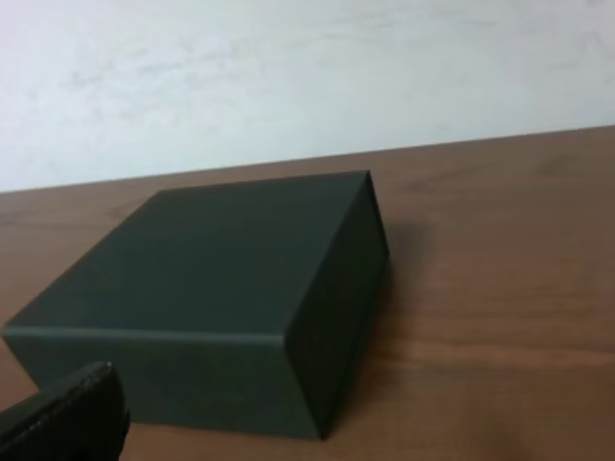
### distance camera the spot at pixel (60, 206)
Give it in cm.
76.4cm

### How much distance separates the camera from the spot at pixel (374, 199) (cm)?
40.1cm

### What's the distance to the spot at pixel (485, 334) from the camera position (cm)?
33.0cm

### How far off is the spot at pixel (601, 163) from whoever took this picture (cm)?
46.4cm

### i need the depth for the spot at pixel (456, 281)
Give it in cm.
38.2cm

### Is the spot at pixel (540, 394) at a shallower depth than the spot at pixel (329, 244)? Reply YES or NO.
YES

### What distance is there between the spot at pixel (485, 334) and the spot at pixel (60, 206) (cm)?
63.7cm

